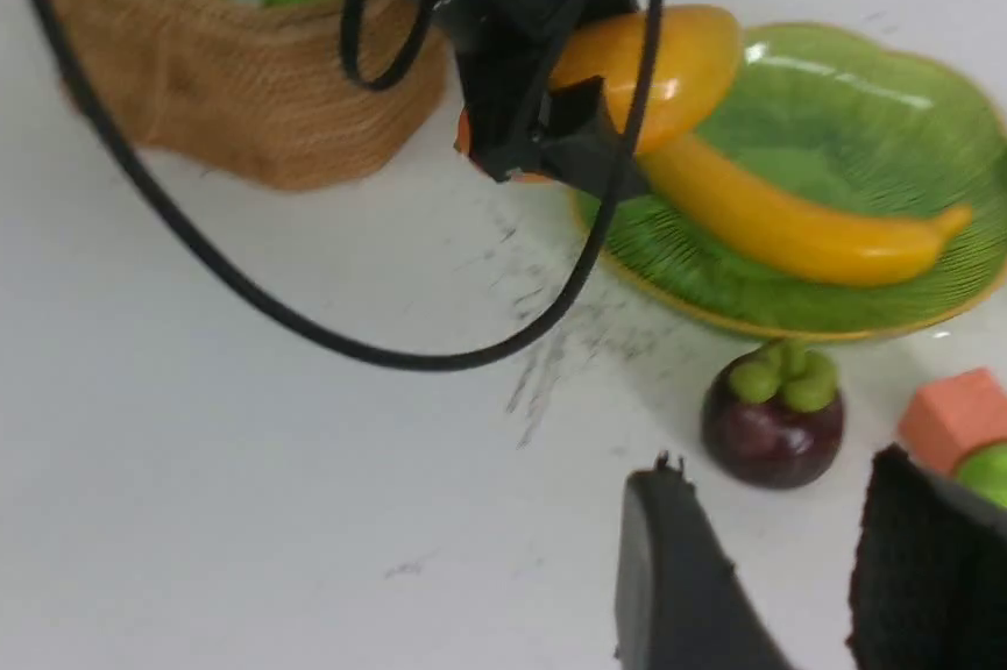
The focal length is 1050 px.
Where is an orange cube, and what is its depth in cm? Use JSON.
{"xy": [962, 417], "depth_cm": 48.0}
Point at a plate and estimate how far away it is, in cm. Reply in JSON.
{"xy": [848, 118], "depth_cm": 64.3}
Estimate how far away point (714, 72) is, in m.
0.436
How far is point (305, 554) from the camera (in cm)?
51.3
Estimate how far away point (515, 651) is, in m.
0.469
